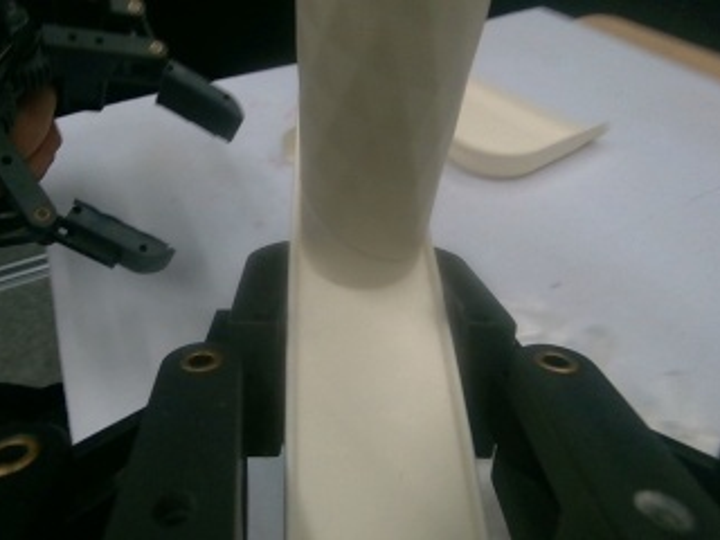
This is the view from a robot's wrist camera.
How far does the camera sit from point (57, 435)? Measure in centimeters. 5.9
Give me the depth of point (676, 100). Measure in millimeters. 381
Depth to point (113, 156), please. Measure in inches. 12.0
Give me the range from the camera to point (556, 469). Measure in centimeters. 6.1
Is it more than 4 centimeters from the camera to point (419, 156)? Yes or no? Yes
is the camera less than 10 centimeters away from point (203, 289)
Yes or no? No
